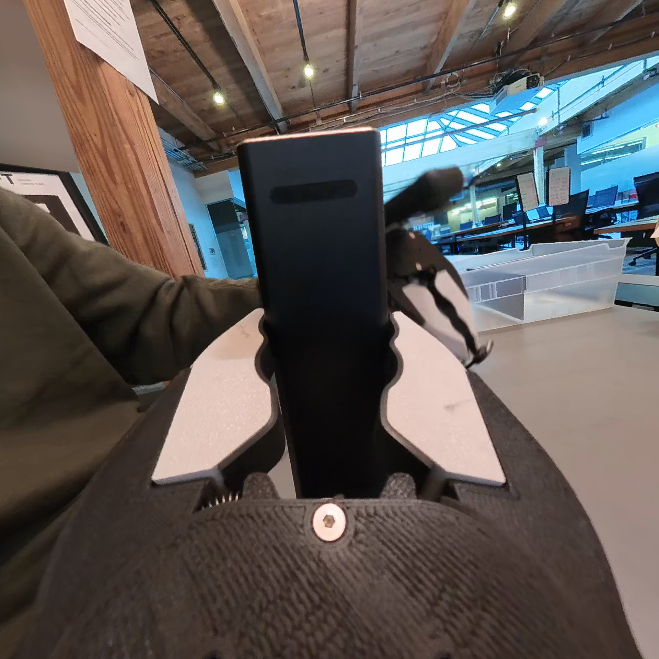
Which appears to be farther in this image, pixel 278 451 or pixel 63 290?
pixel 63 290

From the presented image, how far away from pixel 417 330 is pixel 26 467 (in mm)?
298

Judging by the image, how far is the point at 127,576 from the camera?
4.3 centimetres

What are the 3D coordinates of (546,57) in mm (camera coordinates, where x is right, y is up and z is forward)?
(3356, 4198, 4267)

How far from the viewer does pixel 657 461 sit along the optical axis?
0.173 m

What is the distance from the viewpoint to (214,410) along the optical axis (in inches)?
3.00

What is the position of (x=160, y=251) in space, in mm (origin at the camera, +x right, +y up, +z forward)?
(-499, 230, 814)

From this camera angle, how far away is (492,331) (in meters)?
0.440

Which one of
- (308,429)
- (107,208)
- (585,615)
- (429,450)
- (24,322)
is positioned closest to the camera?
(585,615)

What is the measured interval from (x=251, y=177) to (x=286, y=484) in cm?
21.5

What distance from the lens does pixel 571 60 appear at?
433.4 centimetres

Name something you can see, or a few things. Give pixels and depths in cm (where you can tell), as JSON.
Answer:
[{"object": "clear plastic bin", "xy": [542, 281]}, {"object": "tall black hub", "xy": [313, 271], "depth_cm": 10.2}, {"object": "wooden post", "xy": [117, 149], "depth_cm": 74.9}]

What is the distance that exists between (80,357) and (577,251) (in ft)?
2.102

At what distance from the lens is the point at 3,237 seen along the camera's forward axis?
25.0 cm

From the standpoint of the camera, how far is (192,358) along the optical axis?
0.393m

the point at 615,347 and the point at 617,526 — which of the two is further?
the point at 615,347

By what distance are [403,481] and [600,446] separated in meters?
0.222

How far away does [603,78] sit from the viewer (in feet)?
16.078
